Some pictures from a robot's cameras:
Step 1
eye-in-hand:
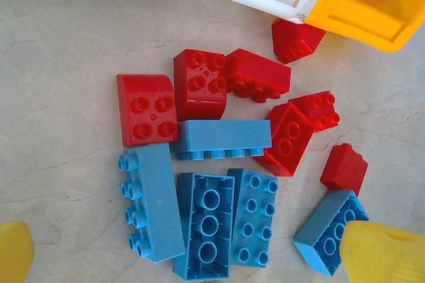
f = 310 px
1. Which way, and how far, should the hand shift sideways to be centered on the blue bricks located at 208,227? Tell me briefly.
About 1.5 cm right.
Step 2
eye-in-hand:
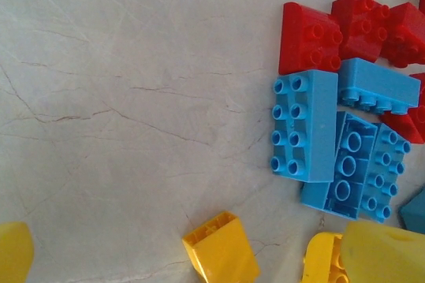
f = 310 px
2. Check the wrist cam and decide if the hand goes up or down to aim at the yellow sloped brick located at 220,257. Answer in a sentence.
Move the hand down.
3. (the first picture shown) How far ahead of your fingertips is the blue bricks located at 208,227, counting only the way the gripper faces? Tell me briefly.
Looks like 8.0 cm.
